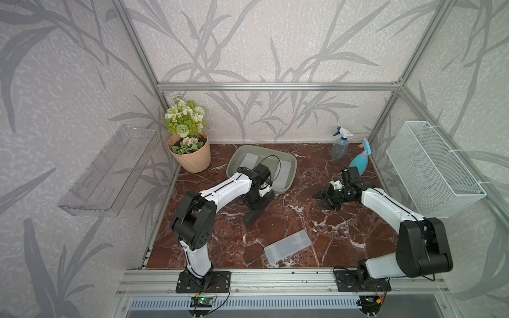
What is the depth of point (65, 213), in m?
0.549
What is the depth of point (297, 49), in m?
0.861
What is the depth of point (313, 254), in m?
0.823
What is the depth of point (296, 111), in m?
1.110
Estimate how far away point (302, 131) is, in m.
1.216
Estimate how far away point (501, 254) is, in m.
0.569
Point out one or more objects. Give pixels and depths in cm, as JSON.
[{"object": "white wire mesh basket", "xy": [442, 187], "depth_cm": 61.5}, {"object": "clear spray bottle blue nozzle", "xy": [340, 148], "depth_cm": 116.7}, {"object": "right circuit board with wires", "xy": [369, 305], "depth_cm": 72.6}, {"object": "left green circuit board", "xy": [195, 301], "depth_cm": 71.2}, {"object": "potted artificial flower plant", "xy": [190, 145], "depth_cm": 95.7}]
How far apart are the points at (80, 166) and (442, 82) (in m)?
1.304
